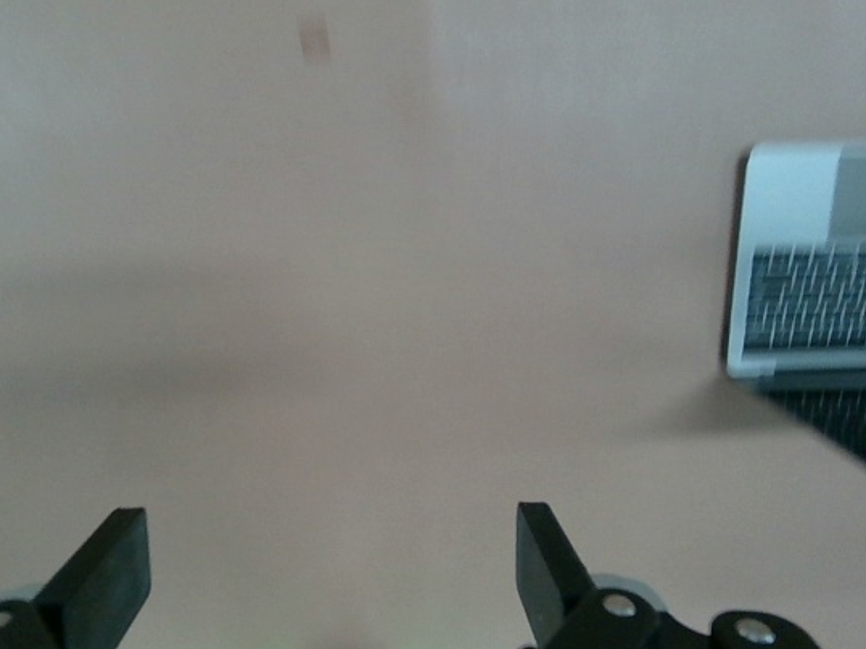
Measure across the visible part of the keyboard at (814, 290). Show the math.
Actual span ≈ 9.7 cm
Edges: (814, 247), (814, 347)
Span in the image = 347 - 247 = 100 px
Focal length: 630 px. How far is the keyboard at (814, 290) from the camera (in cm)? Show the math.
Depth = focal length × actual span / span in the image = 630 × 9.7 / 100 = 61.1 cm
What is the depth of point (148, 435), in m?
0.593
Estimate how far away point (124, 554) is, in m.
0.136
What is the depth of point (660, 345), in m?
0.588
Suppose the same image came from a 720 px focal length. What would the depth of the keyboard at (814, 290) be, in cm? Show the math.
Depth = focal length × actual span / span in the image = 720 × 9.7 / 100 = 69.8 cm
